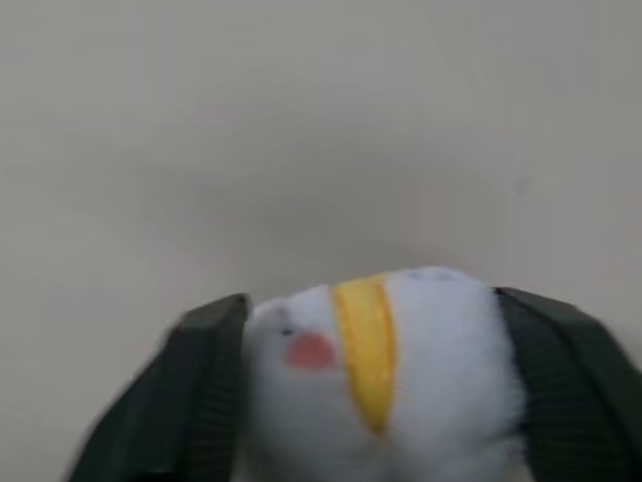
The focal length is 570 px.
**I'd like to know the distance between point [489, 364] and the white-yellow zipper charm at [375, 401].**
1.8 cm

**So how far away from us is point [489, 364] in this picture?**
8.5 cm

**Camera-to-point [235, 334] range?**
8.4 cm

**How much distance separates the camera from point [322, 417]?**
8.0 cm

